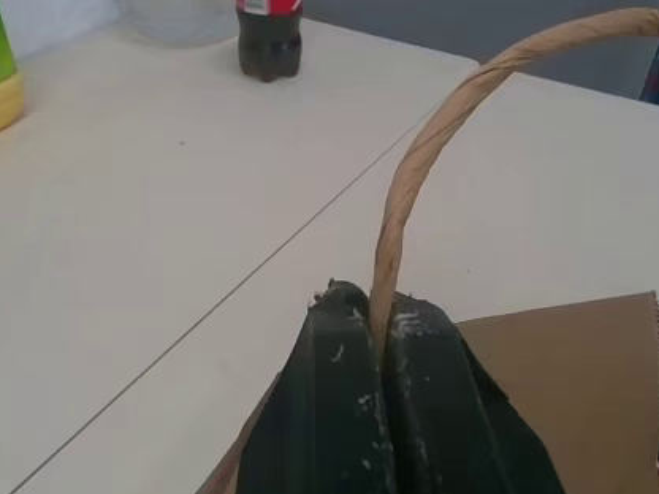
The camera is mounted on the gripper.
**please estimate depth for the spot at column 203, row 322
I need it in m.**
The camera is 0.343 metres from the spot at column 203, row 322.

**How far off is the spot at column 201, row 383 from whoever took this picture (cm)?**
It's roughly 31.1 centimetres from the lens.

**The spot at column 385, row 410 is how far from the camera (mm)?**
Roughly 65 millimetres.

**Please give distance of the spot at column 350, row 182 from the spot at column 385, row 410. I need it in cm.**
Around 38.7 centimetres, point to point.

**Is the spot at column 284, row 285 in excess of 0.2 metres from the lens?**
yes

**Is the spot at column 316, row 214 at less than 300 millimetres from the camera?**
no

